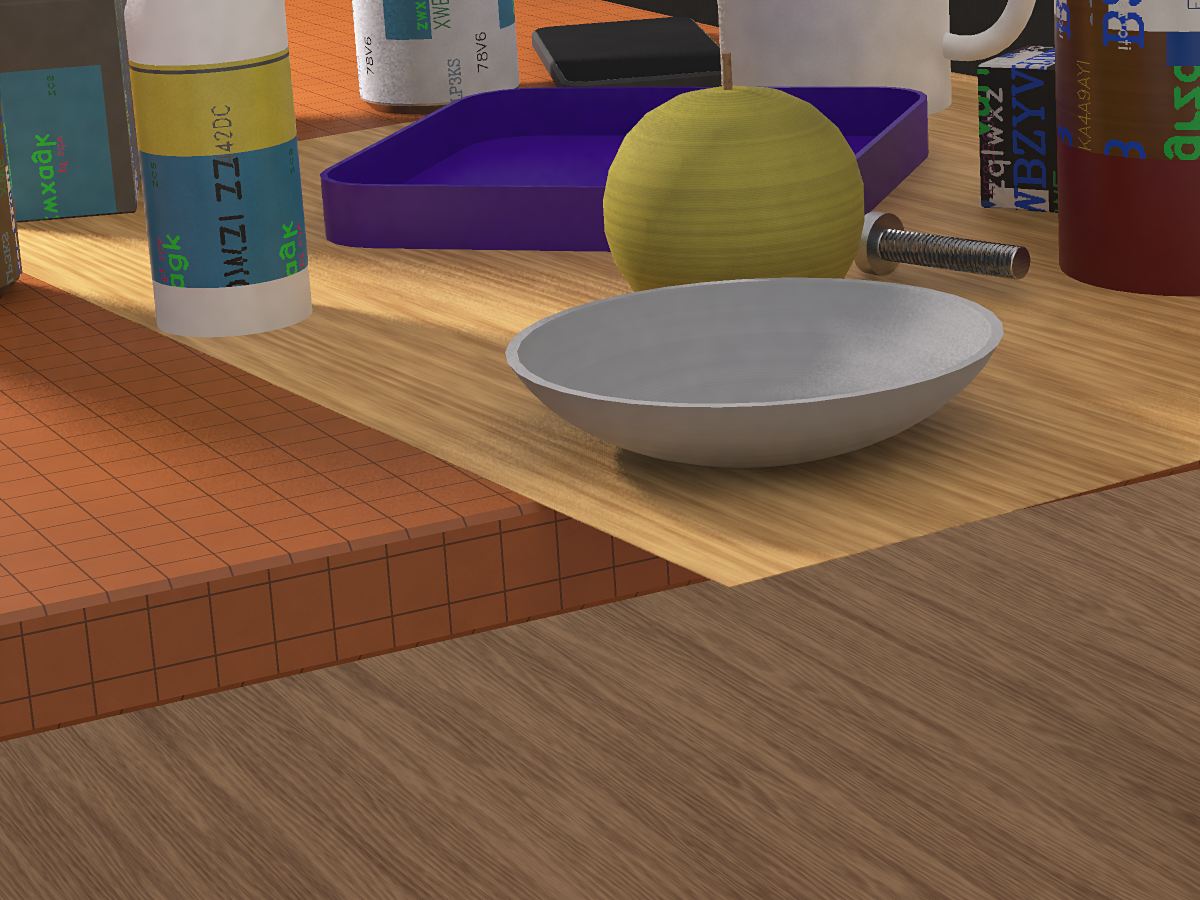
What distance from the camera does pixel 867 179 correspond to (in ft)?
3.30

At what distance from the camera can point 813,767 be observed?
2817mm

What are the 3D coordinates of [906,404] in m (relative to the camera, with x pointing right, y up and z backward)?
(0.072, 0.011, -0.720)

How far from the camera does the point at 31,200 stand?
107.6 centimetres

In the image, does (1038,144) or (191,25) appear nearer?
(191,25)

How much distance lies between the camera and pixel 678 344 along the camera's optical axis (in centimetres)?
81.2

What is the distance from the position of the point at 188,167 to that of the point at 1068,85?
25.8 cm

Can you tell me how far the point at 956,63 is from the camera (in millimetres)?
4936

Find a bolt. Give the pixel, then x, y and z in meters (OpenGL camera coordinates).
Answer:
[933,251], at (0.099, 0.059, -0.905)

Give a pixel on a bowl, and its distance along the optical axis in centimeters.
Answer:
(755, 364), 80.9 centimeters

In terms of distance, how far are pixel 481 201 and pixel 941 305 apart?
0.24 m

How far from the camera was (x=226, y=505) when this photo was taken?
0.74 metres

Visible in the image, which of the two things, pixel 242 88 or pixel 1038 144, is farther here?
pixel 1038 144

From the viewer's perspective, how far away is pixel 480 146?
1145 mm

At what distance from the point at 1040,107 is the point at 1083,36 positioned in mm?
106

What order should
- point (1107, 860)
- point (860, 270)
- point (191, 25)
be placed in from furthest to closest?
point (1107, 860)
point (860, 270)
point (191, 25)

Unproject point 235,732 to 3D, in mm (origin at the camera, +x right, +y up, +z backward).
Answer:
(-357, -277, -2990)

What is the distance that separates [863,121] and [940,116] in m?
0.06

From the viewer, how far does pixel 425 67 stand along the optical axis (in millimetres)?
1226
